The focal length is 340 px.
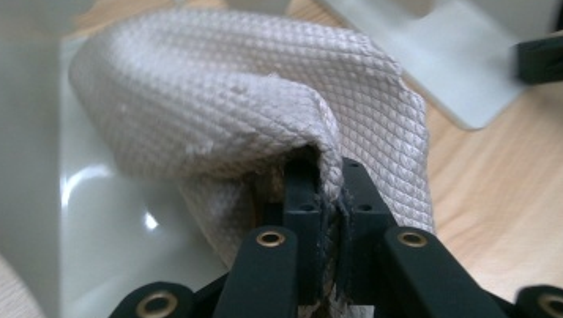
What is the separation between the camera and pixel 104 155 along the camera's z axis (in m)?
0.146

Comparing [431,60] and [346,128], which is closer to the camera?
[346,128]

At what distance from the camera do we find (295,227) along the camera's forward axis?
7.8 cm

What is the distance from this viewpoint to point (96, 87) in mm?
116

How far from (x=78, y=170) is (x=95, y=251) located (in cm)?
3.5

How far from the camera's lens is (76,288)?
0.395 ft

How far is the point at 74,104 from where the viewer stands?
0.156 m

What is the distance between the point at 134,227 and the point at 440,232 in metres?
0.128

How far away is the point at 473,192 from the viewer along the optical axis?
0.160 meters

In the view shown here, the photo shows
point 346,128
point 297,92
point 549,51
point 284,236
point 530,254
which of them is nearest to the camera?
point 284,236

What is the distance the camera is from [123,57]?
0.362 feet

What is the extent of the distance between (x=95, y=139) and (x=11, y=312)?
0.229ft

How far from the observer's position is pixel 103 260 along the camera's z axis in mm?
126

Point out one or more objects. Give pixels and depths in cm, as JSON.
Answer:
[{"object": "white cloth", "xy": [268, 104], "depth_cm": 9.3}]

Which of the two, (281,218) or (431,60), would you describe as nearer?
(281,218)

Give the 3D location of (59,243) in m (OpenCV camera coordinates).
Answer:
(-0.082, 0.031, 0.127)

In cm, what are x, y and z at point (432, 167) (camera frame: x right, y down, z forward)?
(7.3, 0.4, 16.3)

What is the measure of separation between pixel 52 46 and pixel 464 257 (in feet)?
0.707
